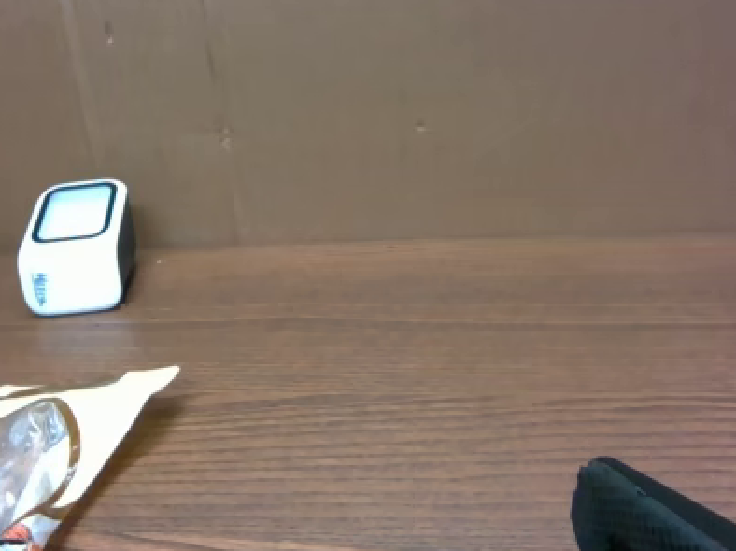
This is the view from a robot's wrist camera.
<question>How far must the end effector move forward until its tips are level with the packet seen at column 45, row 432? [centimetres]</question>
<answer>About 19.6 cm.</answer>
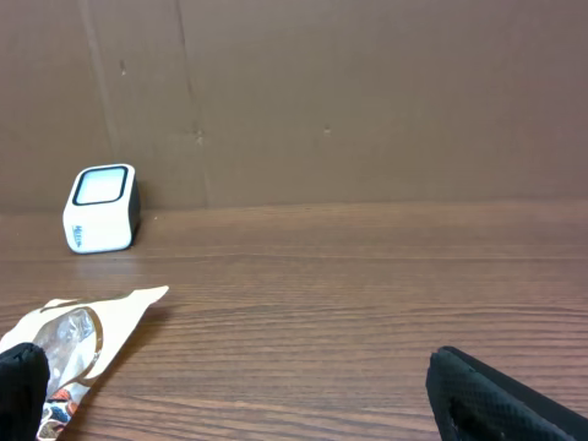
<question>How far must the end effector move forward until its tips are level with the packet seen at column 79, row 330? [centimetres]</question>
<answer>About 19.4 cm.</answer>
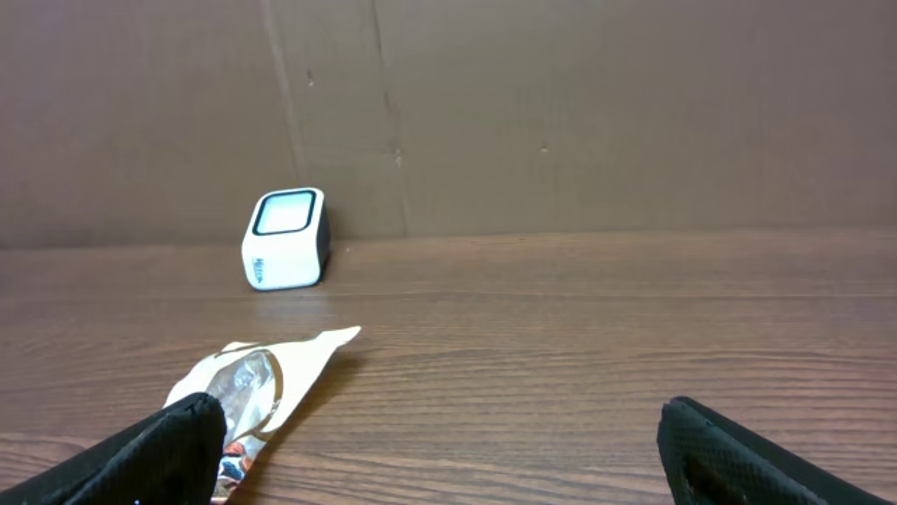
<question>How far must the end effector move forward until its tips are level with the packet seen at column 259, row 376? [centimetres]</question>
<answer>About 19.5 cm.</answer>
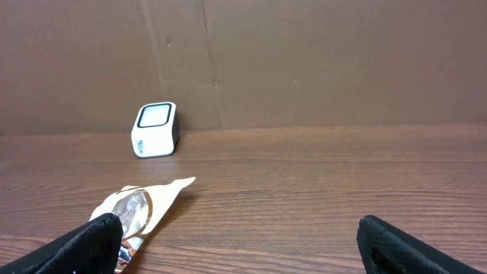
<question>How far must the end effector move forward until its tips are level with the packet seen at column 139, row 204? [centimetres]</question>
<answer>About 19.5 cm.</answer>
